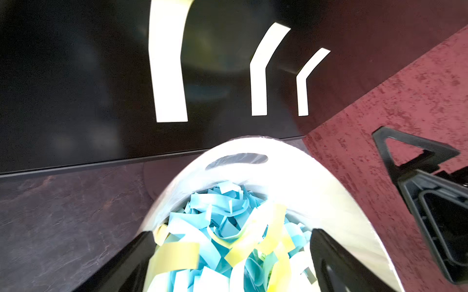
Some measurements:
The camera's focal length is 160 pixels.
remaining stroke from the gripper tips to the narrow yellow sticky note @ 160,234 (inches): 2.6
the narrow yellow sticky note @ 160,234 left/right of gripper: left
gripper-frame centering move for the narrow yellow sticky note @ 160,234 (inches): left: 3.4, then down: 3.6
